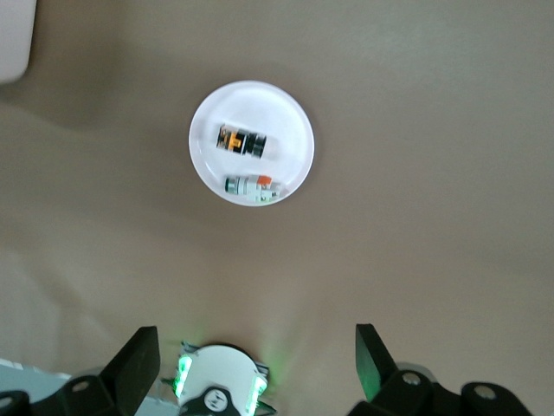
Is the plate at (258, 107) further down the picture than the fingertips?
no
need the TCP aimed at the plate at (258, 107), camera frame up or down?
up
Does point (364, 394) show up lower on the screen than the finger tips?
yes
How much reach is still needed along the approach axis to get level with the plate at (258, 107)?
33.3 cm
